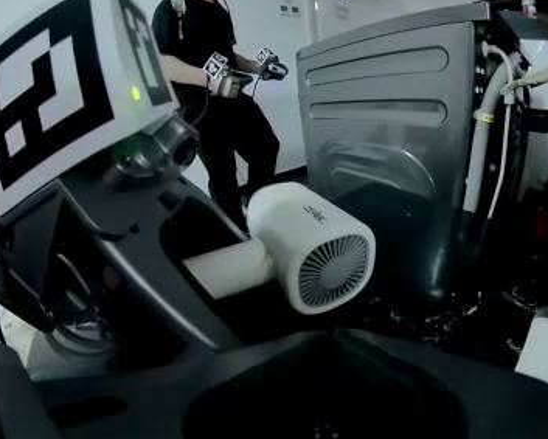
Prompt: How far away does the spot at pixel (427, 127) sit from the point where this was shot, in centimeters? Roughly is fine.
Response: Approximately 35 centimeters.

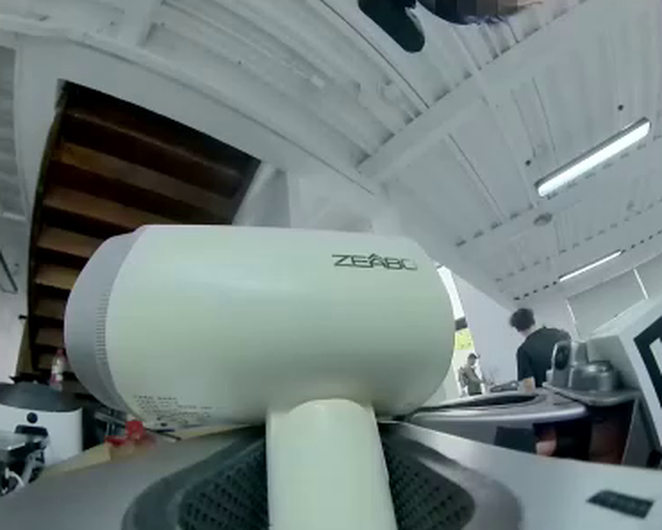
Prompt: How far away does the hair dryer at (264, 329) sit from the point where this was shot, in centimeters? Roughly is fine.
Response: Approximately 7 centimeters.

